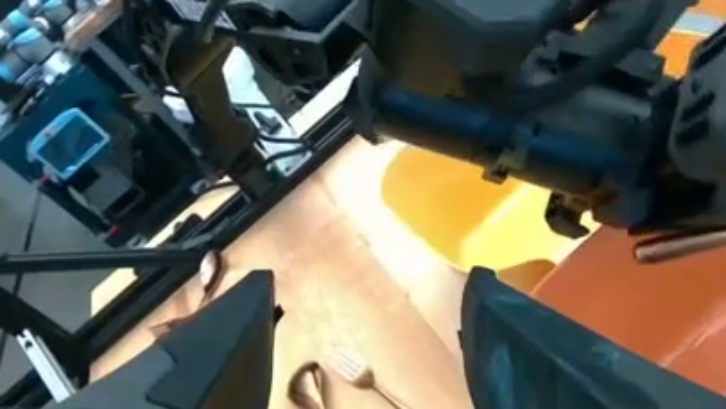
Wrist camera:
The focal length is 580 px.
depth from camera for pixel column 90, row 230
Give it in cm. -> Pixel column 90, row 230 has a depth from the camera of 297.2 cm.
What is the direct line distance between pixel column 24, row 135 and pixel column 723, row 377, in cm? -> Measured in 3D, the distance from pixel column 24, row 135 to pixel column 723, row 377 is 286.8 cm.
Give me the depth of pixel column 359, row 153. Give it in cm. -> The camera sees pixel column 359, row 153 at a depth of 78.1 cm.
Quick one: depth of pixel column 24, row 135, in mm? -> From where the picture was taken, pixel column 24, row 135 is about 2560 mm away.
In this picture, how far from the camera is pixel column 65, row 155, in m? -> The camera sees pixel column 65, row 155 at a depth of 2.626 m.
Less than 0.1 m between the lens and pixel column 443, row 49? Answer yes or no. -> no
